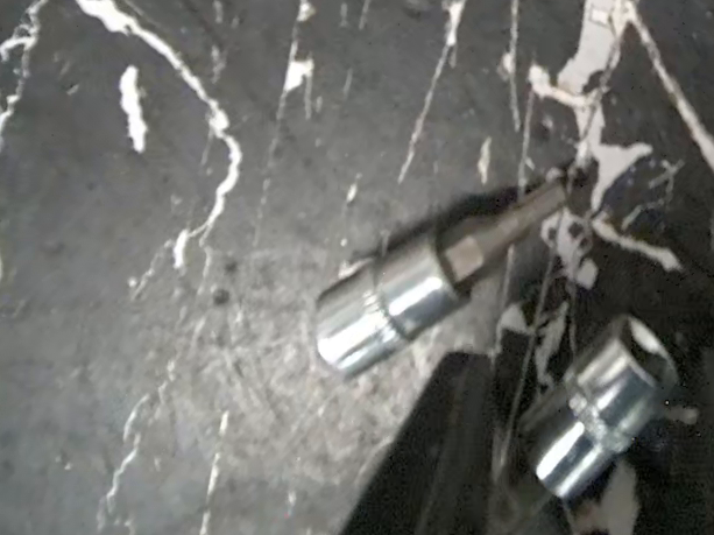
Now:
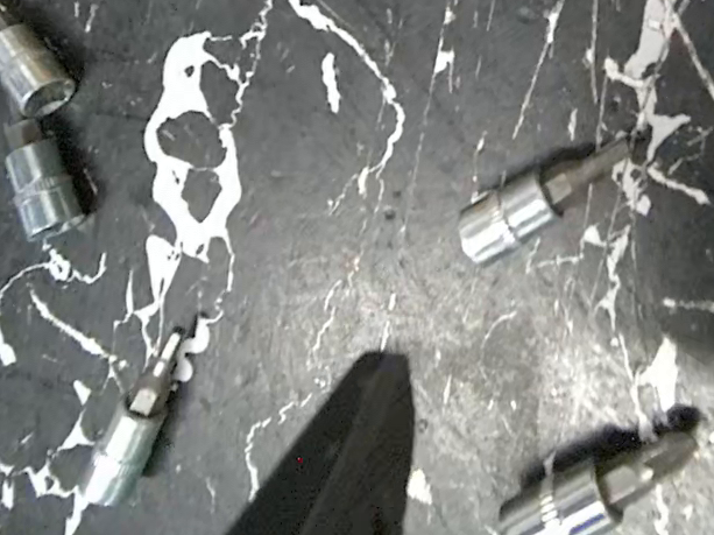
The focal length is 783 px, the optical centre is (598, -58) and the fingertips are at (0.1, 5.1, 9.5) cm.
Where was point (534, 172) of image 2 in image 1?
[429, 234]
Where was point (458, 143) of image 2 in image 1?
[319, 192]
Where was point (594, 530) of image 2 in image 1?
out of view
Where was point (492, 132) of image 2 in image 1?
[368, 174]
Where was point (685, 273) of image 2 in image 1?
[647, 368]
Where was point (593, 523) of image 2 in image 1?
out of view
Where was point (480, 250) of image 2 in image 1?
[347, 352]
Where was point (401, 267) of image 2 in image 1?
[236, 373]
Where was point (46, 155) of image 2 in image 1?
out of view
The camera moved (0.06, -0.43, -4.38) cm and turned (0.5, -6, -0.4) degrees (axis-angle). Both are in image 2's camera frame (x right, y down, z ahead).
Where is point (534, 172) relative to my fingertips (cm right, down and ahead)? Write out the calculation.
In image 1: (429, 234)
Lens distortion: small
Corrected for the turn = (429, 234) rotated by (-0.5, 6, 0.4) degrees = (511, 236)
Shift in y = 236 - 172 = 64 px
Pixels from centre = 236 - (-58) = 294 px
Depth = (focal length · move down - pixels from centre · move ahead) / shift = (783 · (-0.43) - 294 · (-4.38)) / 64 = (-336.69 - (-1287.72)) / 64 = 951.03 / 64 = 14.9 cm
Right of the camera ≈ -1.2 cm
Down from the camera ≈ 4.1 cm
From the fingertips = (right, down, depth) - fingertips = (-1.2, 4.1, 14.9) - (0.1, 5.1, 9.5) = (-1.3, -1.0, 5.4) cm
Between the fingers? no
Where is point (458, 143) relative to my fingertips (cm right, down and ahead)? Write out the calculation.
In image 1: (319, 192)
Lens distortion: small
Corrected for the turn = (319, 192) rotated by (-0.5, 6, 0.4) degrees = (406, 190)
Shift in x = 406 - 458 = -52 px
Pixels from centre = 406 - 598 = -192 px
Depth = (focal length · move right - pixels from centre · move ahead) / shift = (783 · 0.06 - (-192) · (-4.38)) / (-52) = (46.98 - 840.96) / (-52) = -793.98 / (-52) = 15.3 cm
Right of the camera ≈ -2.7 cm
Down from the camera ≈ 3.7 cm
From the fingertips = (right, down, depth) - fingertips = (-2.7, 3.7, 15.3) - (0.1, 5.1, 9.5) = (-2.8, -1.4, 5.8) cm
Between the fingers? no
